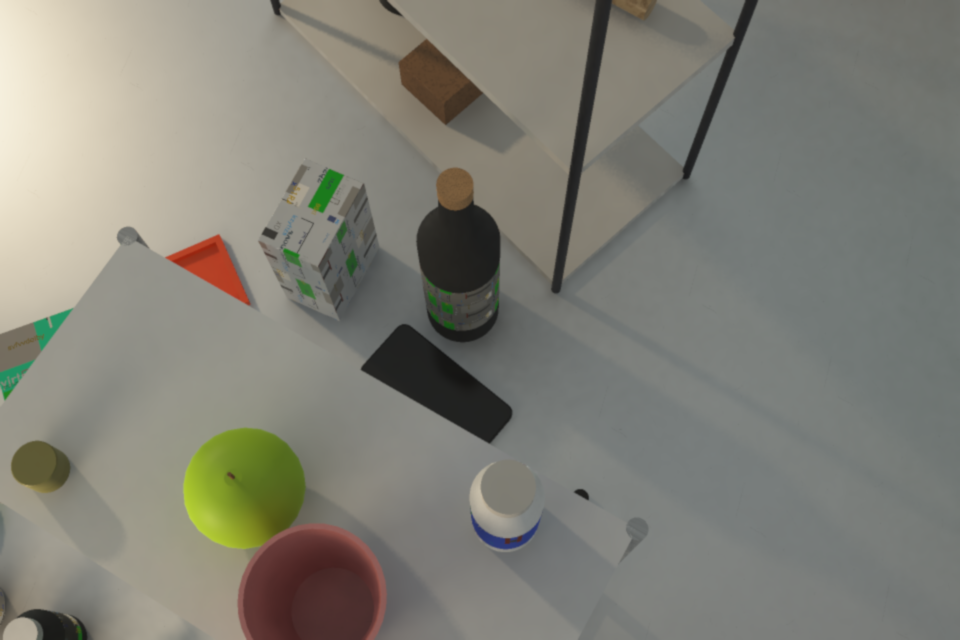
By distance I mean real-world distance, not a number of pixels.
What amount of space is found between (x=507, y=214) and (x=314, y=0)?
0.35 m

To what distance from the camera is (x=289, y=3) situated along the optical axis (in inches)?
50.72

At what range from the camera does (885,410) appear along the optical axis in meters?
1.14

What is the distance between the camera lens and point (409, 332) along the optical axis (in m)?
1.16

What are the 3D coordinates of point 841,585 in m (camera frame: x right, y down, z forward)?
(0.352, 0.258, 1.086)

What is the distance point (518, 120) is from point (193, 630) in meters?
0.58

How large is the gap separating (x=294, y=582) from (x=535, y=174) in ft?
2.12

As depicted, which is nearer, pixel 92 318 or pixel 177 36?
pixel 92 318

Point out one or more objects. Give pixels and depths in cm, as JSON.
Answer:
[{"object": "box", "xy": [321, 239], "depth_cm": 103.5}, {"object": "cup", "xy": [312, 587], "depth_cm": 69.4}]

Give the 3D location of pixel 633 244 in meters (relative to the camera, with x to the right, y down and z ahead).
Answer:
(0.165, -0.081, 1.202)

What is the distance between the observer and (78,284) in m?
1.19

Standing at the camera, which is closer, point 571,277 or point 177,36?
point 571,277

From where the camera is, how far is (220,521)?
65.2 centimetres

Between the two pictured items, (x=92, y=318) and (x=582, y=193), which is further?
(x=582, y=193)

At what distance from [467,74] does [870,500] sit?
579 millimetres

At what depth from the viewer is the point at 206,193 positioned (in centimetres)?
122.4

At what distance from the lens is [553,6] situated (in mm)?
976

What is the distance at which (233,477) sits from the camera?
2.128 ft
